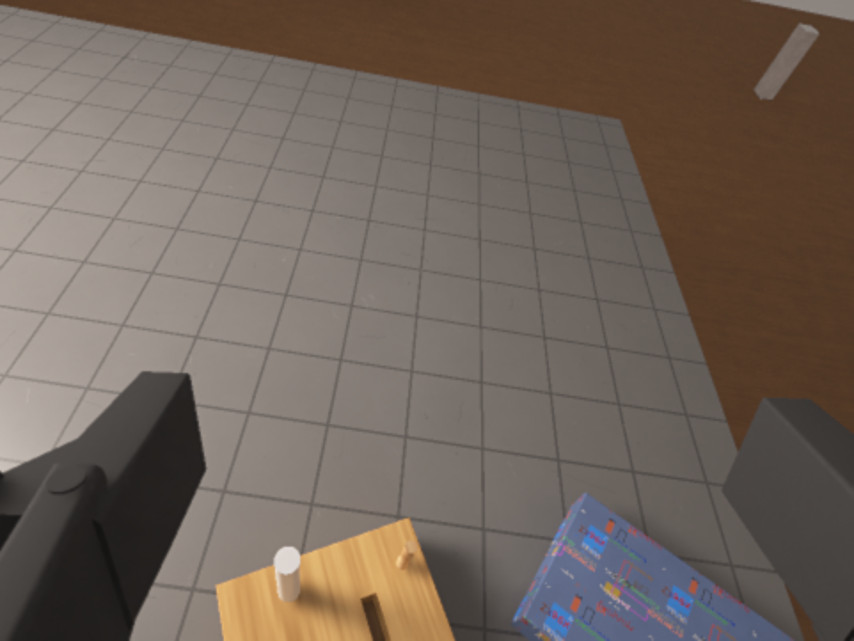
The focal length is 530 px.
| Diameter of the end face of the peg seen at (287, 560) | 1.2 centimetres |
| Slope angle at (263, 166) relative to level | 0° |
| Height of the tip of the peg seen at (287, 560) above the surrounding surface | 5.9 centimetres |
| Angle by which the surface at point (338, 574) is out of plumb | 90° |
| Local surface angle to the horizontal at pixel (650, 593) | 0° |
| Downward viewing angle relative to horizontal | 50° |
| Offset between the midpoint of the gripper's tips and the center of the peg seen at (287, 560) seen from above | 4.6 centimetres |
